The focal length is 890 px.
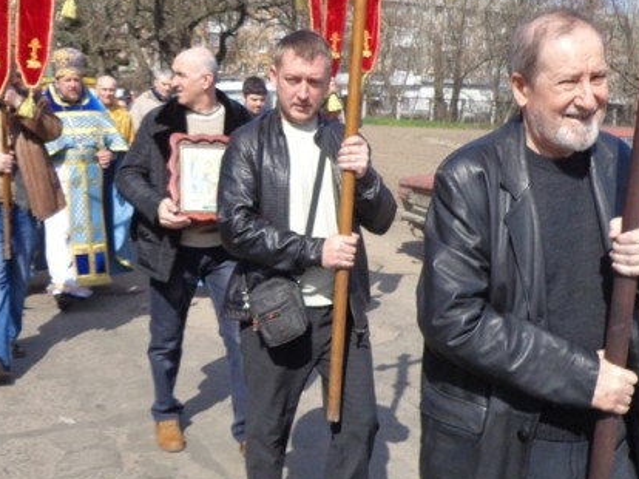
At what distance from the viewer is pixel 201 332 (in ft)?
23.3

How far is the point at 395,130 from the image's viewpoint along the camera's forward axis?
1498 inches

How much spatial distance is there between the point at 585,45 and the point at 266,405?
191 cm

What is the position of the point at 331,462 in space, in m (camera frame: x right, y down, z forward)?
(0.04, 0.85, 3.44)

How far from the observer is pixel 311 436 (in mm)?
4902

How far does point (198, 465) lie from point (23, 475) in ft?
2.75

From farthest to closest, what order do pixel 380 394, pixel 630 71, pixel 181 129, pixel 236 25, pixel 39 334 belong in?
pixel 630 71, pixel 236 25, pixel 39 334, pixel 380 394, pixel 181 129

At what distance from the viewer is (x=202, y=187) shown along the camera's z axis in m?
4.48

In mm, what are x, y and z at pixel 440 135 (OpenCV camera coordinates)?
(4943, -4260, 36486)

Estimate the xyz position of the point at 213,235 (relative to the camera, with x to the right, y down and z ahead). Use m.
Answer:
(-0.54, -0.02, 4.58)

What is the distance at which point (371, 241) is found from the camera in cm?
1203

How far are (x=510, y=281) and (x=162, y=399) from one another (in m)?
2.94

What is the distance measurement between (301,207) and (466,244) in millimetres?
1341

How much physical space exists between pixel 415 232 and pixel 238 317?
8.20 m

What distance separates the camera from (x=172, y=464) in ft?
14.8

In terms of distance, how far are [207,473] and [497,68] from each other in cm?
4248

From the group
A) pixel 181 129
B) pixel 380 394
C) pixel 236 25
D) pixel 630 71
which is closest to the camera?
pixel 181 129

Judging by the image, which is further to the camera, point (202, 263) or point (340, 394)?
point (202, 263)

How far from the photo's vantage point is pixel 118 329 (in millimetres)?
7076

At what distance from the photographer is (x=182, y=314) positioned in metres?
4.67

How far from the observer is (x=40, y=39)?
6507 millimetres

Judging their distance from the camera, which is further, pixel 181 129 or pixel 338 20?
pixel 338 20

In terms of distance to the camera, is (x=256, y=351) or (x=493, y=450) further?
(x=256, y=351)
